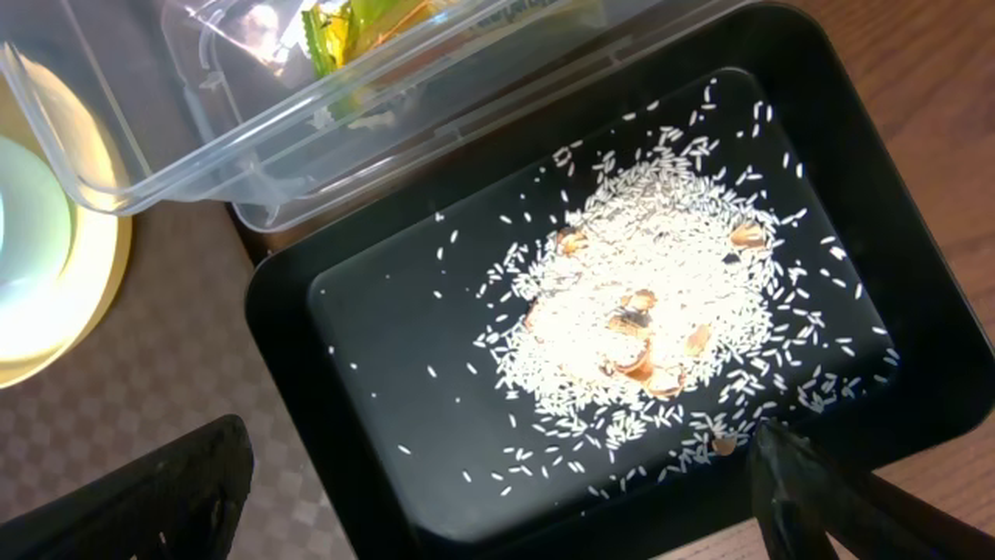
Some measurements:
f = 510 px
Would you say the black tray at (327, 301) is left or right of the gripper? In this image, the black tray at (327, 301) sits on the gripper's left.
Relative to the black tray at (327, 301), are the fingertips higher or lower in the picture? The fingertips are lower in the picture.
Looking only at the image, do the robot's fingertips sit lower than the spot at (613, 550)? Nope.
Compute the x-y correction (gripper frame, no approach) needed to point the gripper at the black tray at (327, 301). Aligning the claw with the black tray at (327, 301) in gripper coordinates takes 8.8 cm to the left and 5.0 cm down.
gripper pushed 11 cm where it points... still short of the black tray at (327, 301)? yep
